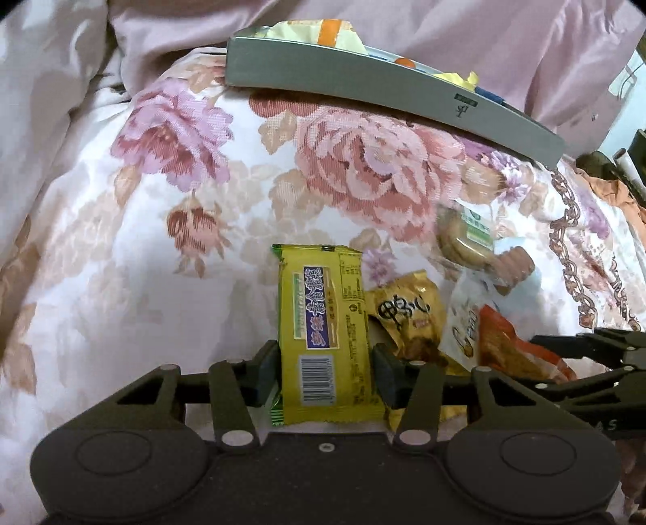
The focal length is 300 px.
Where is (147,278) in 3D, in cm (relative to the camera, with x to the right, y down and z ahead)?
(-10.6, 0.9, 16.2)

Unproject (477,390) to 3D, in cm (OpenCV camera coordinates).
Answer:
(4.5, 3.7, 7.5)

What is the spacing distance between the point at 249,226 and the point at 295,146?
0.231 feet

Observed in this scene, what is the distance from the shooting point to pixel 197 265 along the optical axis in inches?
6.88

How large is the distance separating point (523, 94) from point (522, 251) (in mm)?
539

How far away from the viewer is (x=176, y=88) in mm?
188

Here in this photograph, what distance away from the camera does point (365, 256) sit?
0.212 m

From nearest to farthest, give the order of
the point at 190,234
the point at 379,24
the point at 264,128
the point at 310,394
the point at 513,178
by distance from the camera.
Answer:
the point at 310,394, the point at 190,234, the point at 264,128, the point at 513,178, the point at 379,24

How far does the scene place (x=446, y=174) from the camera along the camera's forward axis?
0.789 ft

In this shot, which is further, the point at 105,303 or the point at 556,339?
the point at 556,339

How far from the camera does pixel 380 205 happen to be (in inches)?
9.27

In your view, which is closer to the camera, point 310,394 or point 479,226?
point 310,394

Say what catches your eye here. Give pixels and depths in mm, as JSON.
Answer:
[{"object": "biscuit pack", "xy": [465, 238], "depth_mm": 214}, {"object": "wrapper", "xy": [325, 331], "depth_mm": 144}, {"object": "tray", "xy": [388, 86], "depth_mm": 190}]

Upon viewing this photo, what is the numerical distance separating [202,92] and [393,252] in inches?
7.53

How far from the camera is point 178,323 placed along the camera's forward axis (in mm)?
151

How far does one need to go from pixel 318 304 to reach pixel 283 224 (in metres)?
0.077

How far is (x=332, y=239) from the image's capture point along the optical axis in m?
0.212

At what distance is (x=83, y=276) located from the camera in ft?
0.491
